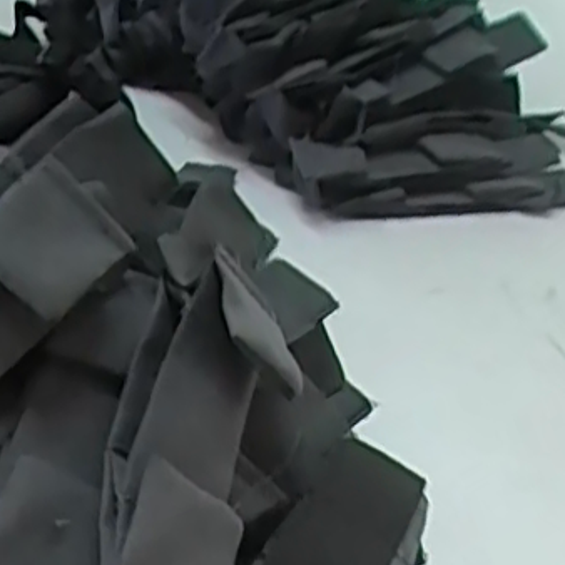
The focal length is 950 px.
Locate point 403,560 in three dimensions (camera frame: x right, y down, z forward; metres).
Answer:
(0.043, 0.099, 0.337)

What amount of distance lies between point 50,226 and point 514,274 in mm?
370

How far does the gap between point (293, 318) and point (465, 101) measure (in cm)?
38.1

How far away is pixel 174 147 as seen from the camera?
0.79 m

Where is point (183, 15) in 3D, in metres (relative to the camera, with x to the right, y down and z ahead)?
(-0.082, -0.219, 0.789)

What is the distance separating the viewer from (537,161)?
751 mm

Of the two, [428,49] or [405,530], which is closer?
[405,530]

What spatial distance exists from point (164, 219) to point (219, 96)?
38.9 cm

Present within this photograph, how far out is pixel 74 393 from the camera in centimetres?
33.8

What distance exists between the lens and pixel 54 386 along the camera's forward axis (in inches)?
13.19

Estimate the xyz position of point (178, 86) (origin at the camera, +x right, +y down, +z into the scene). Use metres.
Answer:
(-0.096, -0.178, 0.870)

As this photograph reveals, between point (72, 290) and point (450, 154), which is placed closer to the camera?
point (72, 290)

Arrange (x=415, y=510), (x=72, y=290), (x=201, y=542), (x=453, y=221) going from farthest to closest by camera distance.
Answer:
(x=453, y=221) > (x=415, y=510) > (x=72, y=290) > (x=201, y=542)

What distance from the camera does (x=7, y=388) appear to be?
32.5cm

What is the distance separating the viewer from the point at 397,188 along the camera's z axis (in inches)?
27.07

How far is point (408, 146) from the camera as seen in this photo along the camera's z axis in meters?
0.69

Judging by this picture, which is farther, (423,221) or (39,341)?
(423,221)

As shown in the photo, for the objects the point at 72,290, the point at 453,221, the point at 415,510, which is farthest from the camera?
the point at 453,221

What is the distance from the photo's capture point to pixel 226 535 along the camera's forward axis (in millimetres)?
303

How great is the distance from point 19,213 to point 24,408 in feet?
0.23

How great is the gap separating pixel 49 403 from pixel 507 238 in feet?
1.33

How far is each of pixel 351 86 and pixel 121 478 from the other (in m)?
0.47

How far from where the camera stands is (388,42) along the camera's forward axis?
0.74 meters
